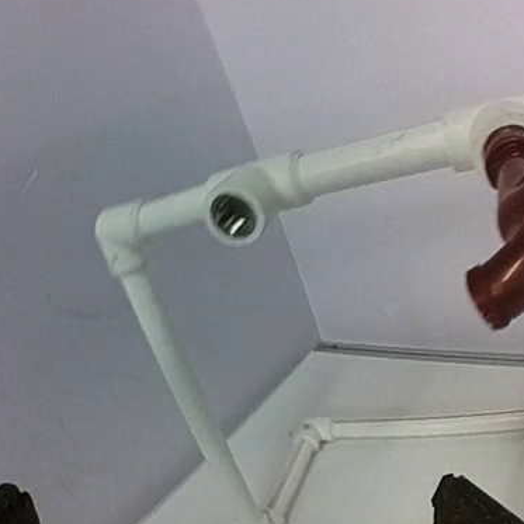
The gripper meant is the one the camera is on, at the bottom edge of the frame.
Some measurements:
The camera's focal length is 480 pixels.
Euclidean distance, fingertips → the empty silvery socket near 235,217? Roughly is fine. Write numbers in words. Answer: twenty centimetres
